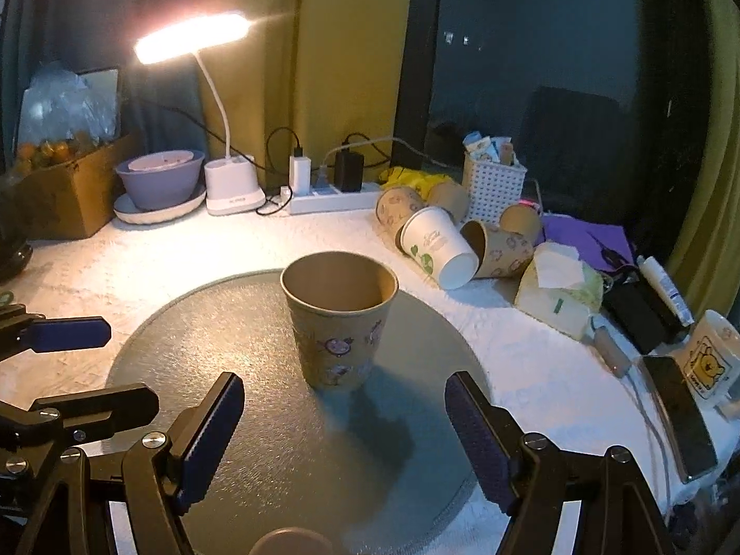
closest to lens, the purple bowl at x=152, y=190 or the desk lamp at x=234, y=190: purple bowl
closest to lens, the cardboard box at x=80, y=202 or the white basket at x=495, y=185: cardboard box
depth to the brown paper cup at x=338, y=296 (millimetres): 238
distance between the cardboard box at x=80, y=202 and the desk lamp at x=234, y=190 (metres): 0.27
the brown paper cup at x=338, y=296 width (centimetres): 6
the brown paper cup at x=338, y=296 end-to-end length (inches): 4
